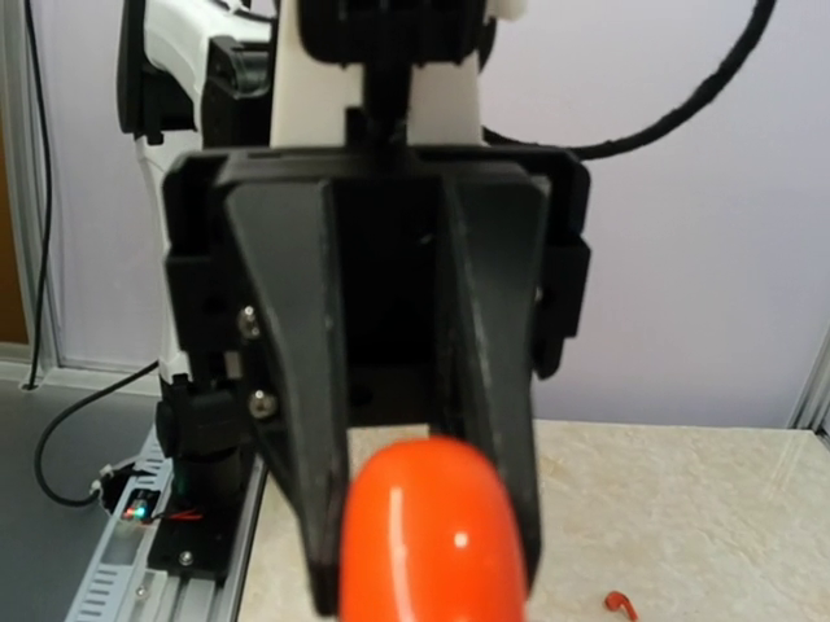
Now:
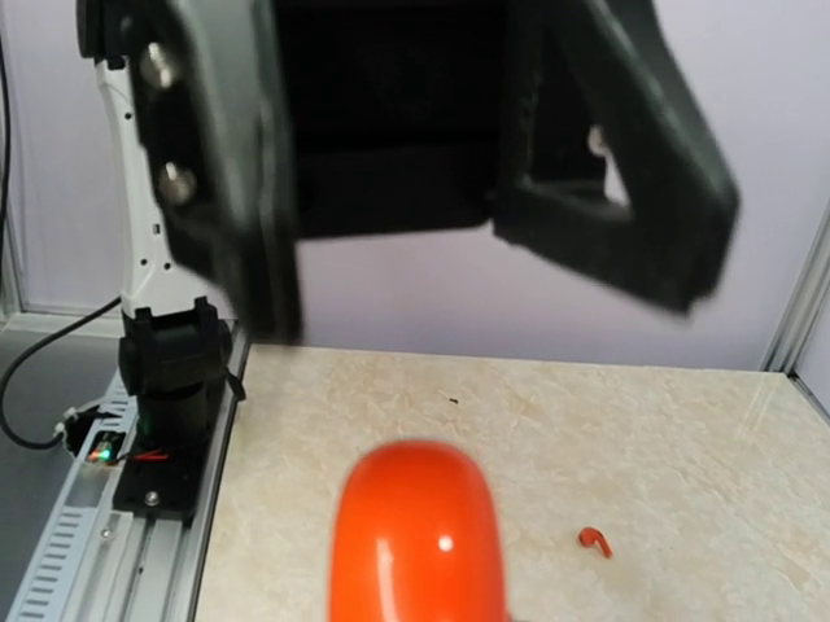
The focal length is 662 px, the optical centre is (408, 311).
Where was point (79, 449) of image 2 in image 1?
[115, 506]
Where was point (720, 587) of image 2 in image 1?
out of view
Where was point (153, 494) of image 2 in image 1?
[187, 553]
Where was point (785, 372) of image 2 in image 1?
[813, 429]
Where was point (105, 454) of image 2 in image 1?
[140, 512]
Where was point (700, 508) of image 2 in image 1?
[727, 571]
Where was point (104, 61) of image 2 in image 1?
[144, 137]
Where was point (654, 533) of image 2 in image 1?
[680, 596]
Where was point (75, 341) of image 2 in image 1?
[111, 398]
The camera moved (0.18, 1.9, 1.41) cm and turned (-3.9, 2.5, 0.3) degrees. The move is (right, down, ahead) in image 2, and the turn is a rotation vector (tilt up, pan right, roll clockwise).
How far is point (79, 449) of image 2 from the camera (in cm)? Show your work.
In image 1: (115, 506)
Lens distortion: too large to triangulate
Depth: about 56.5 cm
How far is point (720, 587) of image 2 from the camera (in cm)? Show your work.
In image 1: out of view, so can't triangulate
Depth: about 50.8 cm
